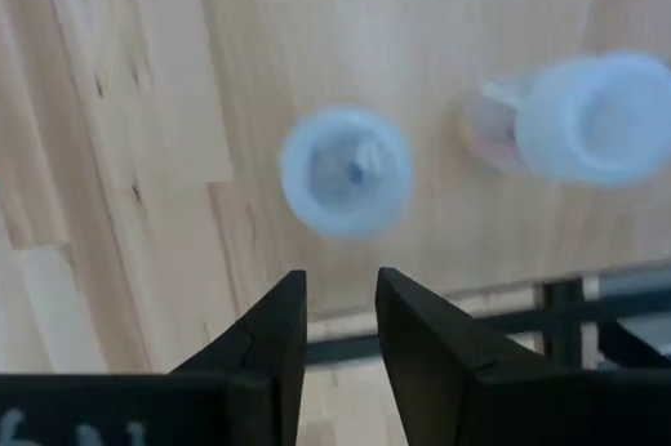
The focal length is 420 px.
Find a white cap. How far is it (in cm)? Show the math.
Pixel: (599, 121)
Opposite edges: (599, 57), (599, 183)
Apparent size = 183 - 57 = 126 px
Real size ≈ 3.1 cm
Distance from the camera = focal length × real size / apparent size = 420 × 3.1 / 126 = 10.3 cm
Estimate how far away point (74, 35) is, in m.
0.283
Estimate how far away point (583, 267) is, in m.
0.174
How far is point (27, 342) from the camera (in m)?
0.337
